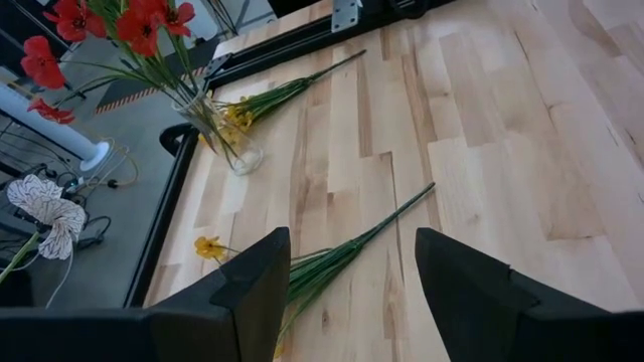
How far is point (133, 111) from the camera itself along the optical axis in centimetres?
282.8

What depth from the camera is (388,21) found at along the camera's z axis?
56.1cm

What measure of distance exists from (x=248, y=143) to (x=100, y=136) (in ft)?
9.765

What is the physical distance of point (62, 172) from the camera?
265.7 cm

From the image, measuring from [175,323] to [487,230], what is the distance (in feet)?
1.076

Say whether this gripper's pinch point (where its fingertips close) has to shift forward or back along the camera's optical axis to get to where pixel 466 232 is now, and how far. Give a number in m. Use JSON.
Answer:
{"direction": "forward", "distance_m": 0.213}

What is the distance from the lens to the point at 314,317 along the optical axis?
1.114ft

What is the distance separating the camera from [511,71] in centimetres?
40.4

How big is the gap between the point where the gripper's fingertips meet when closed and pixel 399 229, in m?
0.256

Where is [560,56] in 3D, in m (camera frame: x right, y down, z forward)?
(0.283, -0.152, 0.386)

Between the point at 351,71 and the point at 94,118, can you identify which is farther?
the point at 94,118

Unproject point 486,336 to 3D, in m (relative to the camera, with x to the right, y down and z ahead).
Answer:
(0.034, 0.032, 0.068)

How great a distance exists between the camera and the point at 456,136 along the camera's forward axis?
387mm

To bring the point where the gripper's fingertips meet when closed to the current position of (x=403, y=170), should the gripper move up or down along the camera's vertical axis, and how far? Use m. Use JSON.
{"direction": "up", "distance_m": 0.035}

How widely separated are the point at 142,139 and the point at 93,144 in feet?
1.588

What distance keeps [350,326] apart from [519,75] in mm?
354

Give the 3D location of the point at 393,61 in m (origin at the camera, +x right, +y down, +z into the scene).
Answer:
(0.107, -0.189, 0.505)

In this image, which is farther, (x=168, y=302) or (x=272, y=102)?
(x=272, y=102)

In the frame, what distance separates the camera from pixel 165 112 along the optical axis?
2.579 meters

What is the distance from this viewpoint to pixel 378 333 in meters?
0.306

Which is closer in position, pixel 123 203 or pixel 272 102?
pixel 272 102

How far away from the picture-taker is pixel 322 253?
362 mm

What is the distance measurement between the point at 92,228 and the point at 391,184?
2358 mm

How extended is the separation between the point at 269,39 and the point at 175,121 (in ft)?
6.725

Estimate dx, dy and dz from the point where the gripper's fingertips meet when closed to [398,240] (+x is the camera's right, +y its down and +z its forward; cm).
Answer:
(6.9, 4.2, 23.8)

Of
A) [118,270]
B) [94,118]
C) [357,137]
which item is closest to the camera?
[357,137]

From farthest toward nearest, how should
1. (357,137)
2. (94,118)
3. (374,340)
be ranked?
(94,118) → (357,137) → (374,340)
